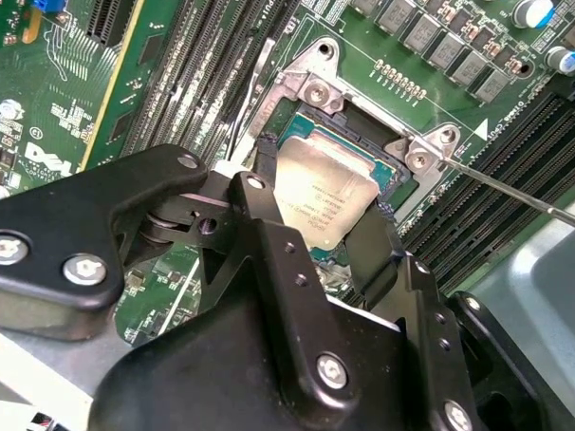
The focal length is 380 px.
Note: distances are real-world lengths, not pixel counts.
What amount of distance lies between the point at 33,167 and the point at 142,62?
0.082m

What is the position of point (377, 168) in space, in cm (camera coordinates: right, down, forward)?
(3.5, -1.8, 14.6)

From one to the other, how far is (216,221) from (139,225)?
2.0 cm

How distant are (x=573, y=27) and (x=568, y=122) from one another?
32mm

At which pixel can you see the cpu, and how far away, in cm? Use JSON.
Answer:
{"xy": [320, 195], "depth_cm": 14.8}

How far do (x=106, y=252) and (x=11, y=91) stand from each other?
0.396 ft

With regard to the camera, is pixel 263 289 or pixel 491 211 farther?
pixel 491 211

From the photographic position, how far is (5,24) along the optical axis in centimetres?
11.1

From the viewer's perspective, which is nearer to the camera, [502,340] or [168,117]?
[502,340]

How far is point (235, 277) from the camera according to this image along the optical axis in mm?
90

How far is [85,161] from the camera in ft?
0.396

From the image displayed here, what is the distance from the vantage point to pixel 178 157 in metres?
0.104

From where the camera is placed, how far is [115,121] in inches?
4.86

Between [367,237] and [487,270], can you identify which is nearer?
[367,237]

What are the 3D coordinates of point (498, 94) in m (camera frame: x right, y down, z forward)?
(0.076, -0.043, 0.134)

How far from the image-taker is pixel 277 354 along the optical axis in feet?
0.214

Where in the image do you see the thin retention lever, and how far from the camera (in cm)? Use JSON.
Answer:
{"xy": [500, 185], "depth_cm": 11.3}

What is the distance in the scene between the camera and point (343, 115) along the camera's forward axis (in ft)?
0.462

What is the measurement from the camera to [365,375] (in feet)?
0.240
